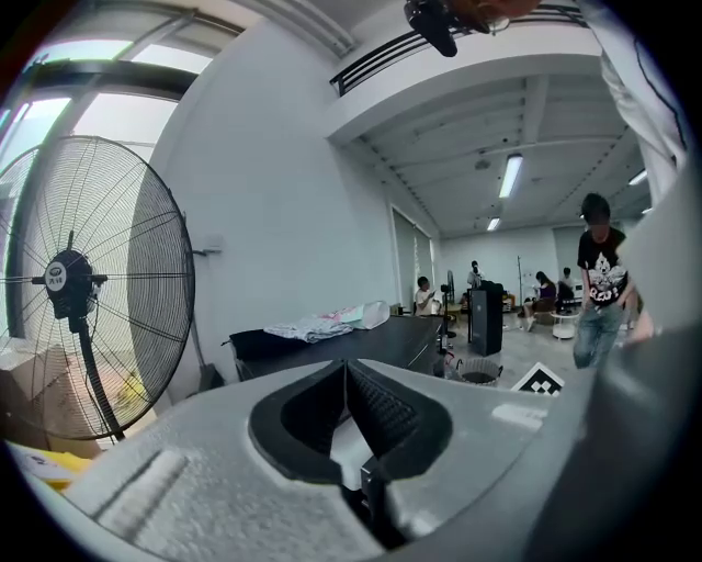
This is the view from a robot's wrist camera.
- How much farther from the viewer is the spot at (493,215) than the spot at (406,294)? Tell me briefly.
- The spot at (493,215) sits 1.9 ft further back.
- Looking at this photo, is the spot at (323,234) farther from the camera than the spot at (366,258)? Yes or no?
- No
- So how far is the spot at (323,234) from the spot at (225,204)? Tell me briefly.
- About 2.1 ft apart.
